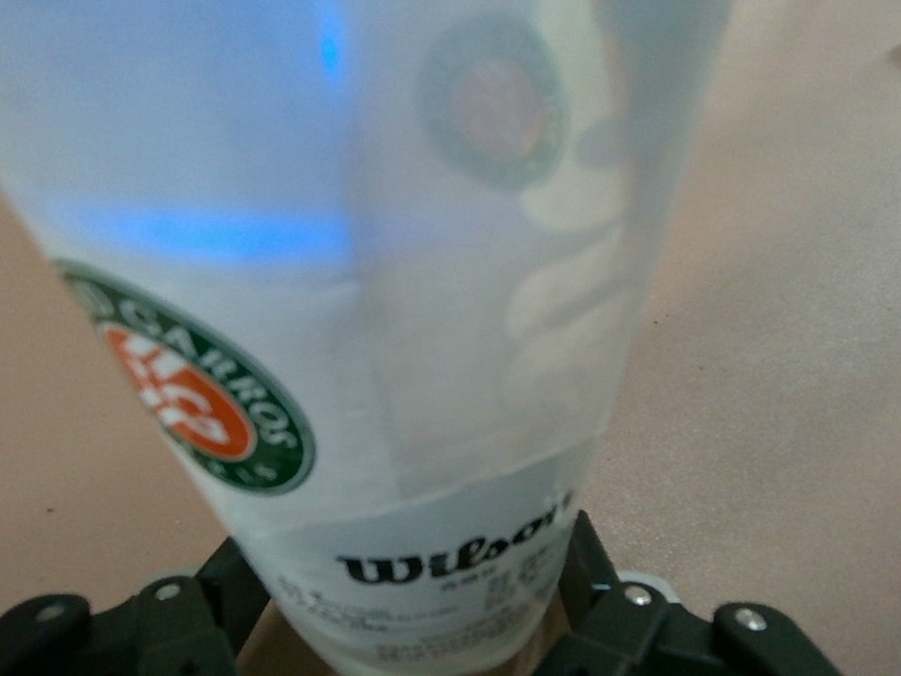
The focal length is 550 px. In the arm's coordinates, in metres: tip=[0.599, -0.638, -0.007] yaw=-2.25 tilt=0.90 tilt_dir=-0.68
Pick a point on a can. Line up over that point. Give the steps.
Can: pixel (423, 280)
Going straight down, the gripper lands at: (420, 550)
Offset right in the image ≈ 0.007 m
Offset up in the image ≈ -0.020 m, after correcting for the viewing angle (in raw pixels, the point is above the landing spot)
Image right, in the arm's axes = (cos(yaw), sin(yaw)) = (cos(-2.25), sin(-2.25)) = (-0.628, -0.778)
Image up, in the arm's axes = (-sin(yaw), cos(yaw)) = (0.778, -0.628)
Move = offset right * image right + offset up * image up = 0.007 * (-0.628, -0.778) + (-0.020) * (0.778, -0.628) = (-0.020, 0.007) m
Target = tip + move = (0.599, -0.638) + (-0.020, 0.007) = (0.579, -0.631) m
Distance to move = sqrt((-0.020)^2 + 0.007^2) = 0.021 m
Lined up to begin with (within 0.02 m)? 0.021 >= 0.02, so no
